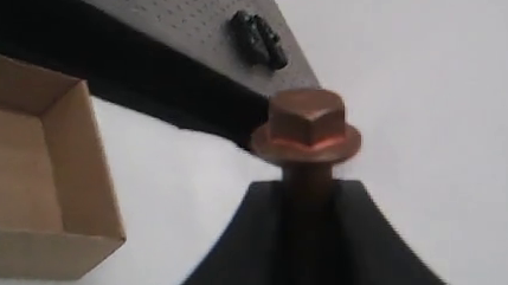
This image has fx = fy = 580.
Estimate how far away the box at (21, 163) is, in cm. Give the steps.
Real size ≈ 15.5 cm
Opposite edges: (21, 63), (21, 277)
Apparent size = 277 - 63 = 214 px
Depth = focal length * real size / apparent size = 580 * 15.5 / 214 = 42.0 cm
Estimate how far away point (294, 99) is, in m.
0.10
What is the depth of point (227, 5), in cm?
89.0
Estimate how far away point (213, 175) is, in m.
0.64
